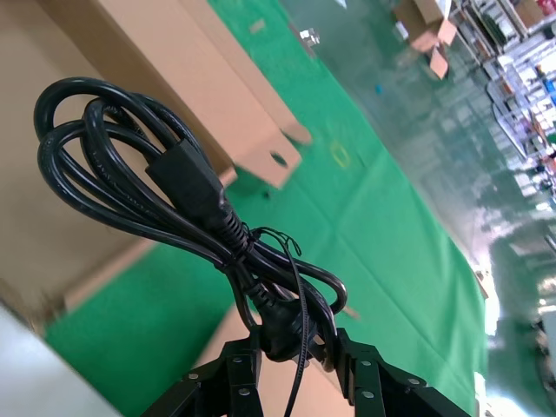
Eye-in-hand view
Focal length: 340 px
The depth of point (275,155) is 39.9 cm.
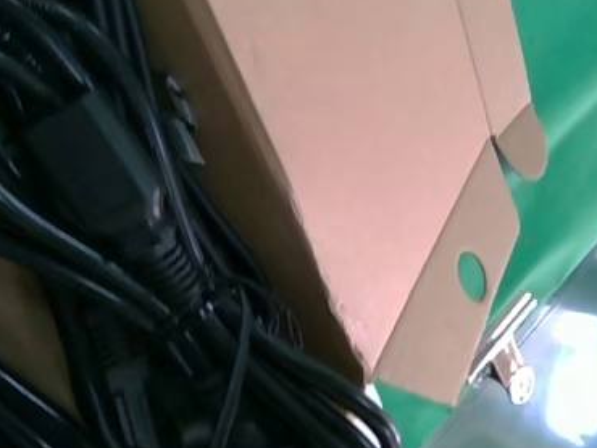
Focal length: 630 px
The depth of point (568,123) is 41.1 cm.
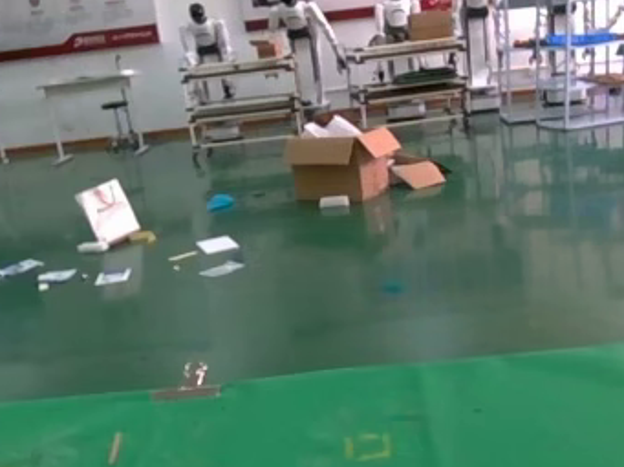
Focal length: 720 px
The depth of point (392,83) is 735.0 cm.
